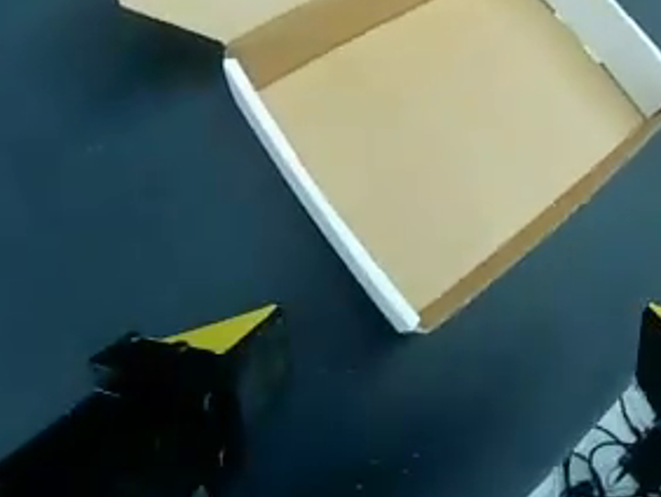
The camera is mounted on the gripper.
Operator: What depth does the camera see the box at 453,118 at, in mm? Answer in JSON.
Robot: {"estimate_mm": 247}
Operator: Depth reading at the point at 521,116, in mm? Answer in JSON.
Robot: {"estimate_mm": 248}
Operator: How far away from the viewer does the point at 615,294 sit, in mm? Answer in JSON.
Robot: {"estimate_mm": 231}
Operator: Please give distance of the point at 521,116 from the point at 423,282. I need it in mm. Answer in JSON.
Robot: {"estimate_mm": 108}
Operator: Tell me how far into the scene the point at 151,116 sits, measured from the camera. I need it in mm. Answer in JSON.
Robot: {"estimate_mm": 242}
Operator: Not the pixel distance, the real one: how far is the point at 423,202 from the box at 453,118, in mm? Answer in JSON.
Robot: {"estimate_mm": 50}
